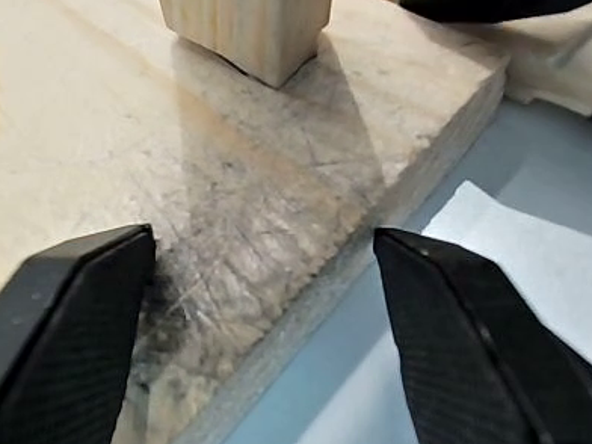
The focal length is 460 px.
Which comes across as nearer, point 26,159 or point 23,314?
point 23,314

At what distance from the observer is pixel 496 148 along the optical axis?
12.6 centimetres

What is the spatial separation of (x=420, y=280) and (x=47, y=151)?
95mm

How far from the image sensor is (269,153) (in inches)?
4.00

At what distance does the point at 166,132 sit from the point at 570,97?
9.8 cm

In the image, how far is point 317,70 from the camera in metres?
0.11

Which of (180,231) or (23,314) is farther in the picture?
(180,231)

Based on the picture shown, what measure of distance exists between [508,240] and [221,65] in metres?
0.08

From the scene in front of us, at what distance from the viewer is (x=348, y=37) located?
11.4 centimetres

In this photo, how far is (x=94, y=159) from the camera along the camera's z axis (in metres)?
0.11

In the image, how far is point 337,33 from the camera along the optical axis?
11.5cm

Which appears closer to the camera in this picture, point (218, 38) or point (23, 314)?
point (23, 314)

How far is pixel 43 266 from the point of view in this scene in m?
0.07

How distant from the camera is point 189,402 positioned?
0.08 m

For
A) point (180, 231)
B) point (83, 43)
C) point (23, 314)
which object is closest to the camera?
point (23, 314)

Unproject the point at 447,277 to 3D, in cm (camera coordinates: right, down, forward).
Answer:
(2.2, 0.8, 6.9)

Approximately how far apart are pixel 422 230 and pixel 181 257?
0.204 feet

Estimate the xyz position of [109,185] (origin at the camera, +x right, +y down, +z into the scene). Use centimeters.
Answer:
(-4.4, -0.9, 10.5)

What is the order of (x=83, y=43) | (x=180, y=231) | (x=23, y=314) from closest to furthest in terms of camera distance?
(x=23, y=314), (x=180, y=231), (x=83, y=43)

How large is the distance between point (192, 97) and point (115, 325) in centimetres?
6.2

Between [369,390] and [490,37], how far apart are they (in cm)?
9.1

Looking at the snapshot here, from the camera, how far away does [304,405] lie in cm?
10.5

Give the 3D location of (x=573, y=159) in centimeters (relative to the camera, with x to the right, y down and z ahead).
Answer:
(6.9, -1.6, 12.0)
